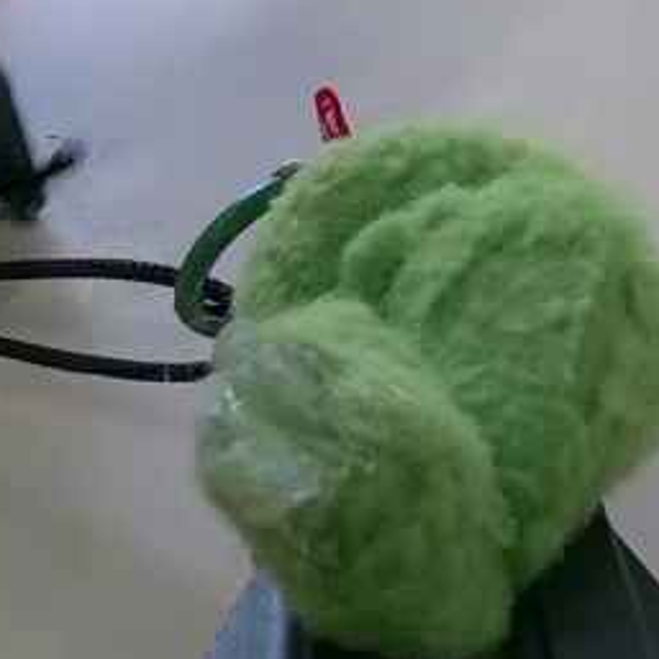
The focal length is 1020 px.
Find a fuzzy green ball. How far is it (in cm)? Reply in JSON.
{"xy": [442, 414], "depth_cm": 6.2}
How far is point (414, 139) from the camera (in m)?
0.078
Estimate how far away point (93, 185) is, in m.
0.165
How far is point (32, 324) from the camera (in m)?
0.149
